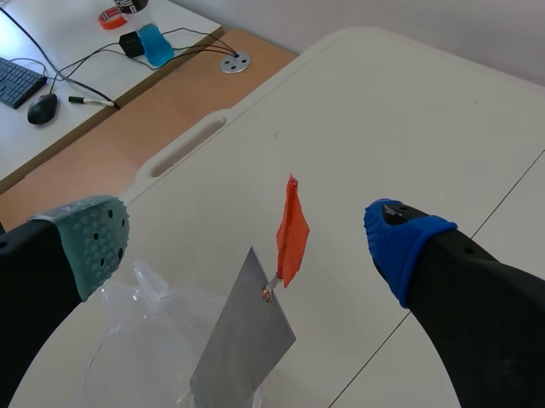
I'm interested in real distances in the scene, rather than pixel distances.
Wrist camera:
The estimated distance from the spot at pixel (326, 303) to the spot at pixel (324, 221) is 2.8 inches.
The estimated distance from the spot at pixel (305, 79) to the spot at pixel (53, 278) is 14.0 inches.
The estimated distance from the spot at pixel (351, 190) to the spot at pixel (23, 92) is 37.1 inches.
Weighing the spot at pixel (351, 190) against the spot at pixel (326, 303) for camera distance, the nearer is the spot at pixel (326, 303).
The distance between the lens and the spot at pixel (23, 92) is 33.3 inches.
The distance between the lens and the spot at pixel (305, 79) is 15.3 inches.
